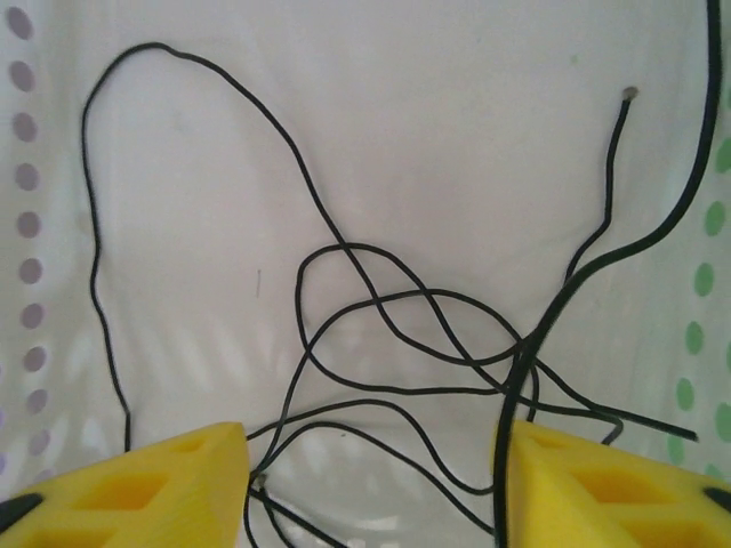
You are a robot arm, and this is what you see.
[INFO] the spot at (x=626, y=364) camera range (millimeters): 129
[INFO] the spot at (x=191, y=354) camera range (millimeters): 157
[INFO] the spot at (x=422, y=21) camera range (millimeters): 129
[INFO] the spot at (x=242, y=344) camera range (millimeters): 153
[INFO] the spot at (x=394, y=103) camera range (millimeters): 133
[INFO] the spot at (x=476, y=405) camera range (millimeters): 142
